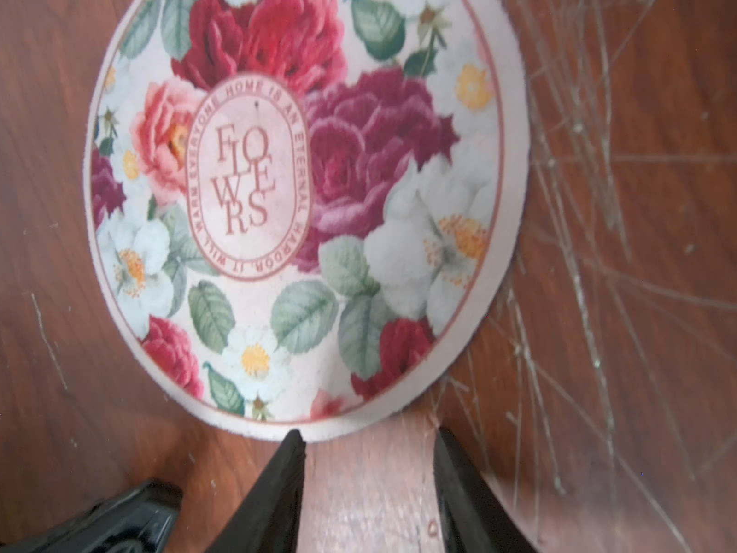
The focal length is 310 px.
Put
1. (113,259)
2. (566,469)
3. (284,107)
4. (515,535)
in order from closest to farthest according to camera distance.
(515,535) < (566,469) < (284,107) < (113,259)

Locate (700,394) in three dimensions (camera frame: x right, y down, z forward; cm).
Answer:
(8.2, 2.7, 7.5)

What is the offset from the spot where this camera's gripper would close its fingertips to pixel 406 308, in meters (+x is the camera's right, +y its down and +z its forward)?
(0.010, -0.040, 0.002)

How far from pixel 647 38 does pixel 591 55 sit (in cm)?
1.2

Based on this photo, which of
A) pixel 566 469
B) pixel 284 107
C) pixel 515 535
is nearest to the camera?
pixel 515 535

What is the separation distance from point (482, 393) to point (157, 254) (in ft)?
0.446

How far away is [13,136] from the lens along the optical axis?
0.163 m

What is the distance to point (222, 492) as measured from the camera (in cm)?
13.0

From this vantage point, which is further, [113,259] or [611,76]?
[113,259]

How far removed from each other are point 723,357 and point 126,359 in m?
0.210

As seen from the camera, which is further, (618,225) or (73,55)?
(73,55)

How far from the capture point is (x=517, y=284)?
0.087 metres

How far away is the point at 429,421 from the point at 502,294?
0.143 ft

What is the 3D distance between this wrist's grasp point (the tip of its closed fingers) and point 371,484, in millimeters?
19

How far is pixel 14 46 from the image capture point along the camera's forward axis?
0.520ft

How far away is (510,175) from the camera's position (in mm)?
86

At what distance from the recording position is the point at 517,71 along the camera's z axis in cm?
8.3

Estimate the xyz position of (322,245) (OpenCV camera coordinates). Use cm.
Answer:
(-1.6, -1.0, 10.6)

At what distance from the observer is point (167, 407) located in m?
0.138

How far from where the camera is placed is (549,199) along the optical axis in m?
0.083

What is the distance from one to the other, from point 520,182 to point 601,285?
33 mm

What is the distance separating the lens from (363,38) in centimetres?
9.6

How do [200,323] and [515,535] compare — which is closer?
[515,535]

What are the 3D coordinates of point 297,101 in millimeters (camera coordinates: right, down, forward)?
(-24, -56, 106)

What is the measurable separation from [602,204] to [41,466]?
28.1cm

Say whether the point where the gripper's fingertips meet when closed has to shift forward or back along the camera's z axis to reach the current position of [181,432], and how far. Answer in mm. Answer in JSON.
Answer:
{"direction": "forward", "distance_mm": 40}

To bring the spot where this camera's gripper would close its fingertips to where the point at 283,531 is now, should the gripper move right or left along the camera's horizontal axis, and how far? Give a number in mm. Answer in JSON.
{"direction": "left", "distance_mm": 21}
